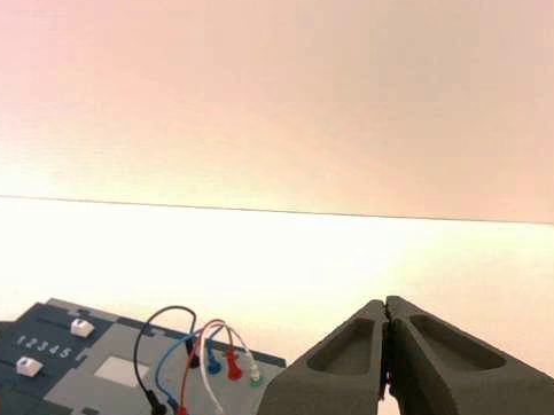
The surface at (10, 2) lies at roughly 77.2 centimetres from the camera.
The surface at (212, 217) lies at roughly 85.8 centimetres from the camera.
The surface at (188, 56) lies at roughly 74.1 centimetres from the camera.
The surface at (190, 173) lies at roughly 85.4 centimetres from the camera.
The surface at (390, 240) lies at roughly 74.2 centimetres from the camera.
